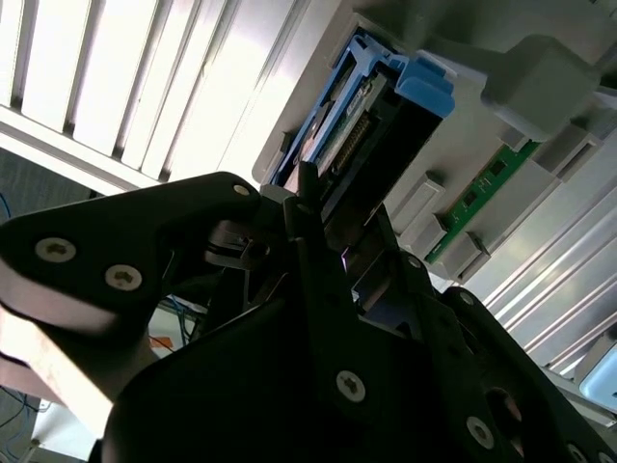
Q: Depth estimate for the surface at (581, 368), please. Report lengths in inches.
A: I'd say 14.7 in.
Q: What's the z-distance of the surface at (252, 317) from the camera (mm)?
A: I'd estimate 80 mm.
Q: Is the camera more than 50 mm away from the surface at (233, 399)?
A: Yes
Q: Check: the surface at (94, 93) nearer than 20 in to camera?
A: Yes
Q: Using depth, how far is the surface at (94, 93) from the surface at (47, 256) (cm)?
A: My estimate is 26.5 cm.
